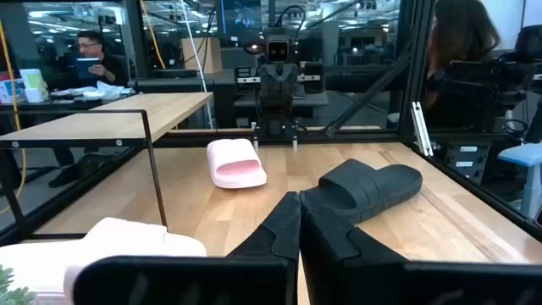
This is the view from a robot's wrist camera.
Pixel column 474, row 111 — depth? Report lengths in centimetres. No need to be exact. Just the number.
77

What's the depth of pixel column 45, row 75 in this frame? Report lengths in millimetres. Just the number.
2187

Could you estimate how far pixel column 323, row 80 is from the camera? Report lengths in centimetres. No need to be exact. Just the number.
59

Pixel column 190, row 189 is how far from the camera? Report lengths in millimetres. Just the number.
520

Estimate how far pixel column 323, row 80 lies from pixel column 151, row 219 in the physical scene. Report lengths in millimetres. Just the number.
430

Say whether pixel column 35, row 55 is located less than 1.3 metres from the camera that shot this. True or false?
False

